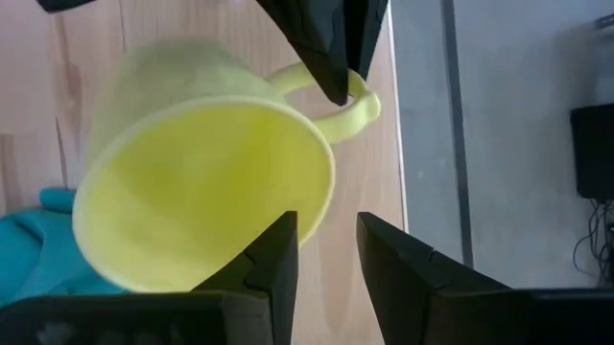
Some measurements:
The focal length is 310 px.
Pick the one farther from the gripper's fingertips: the yellow mug seen at x=209, y=158 or the handle seen at x=342, y=125?
yellow mug

Which way does the yellow mug seen at x=209, y=158 need to move relative to the camera to reach the teal cloth seen at x=45, y=268, farther or closer?
farther

Horizontally in the frame, is the hand to the right or left of the teal cloth seen at x=45, y=268?
right

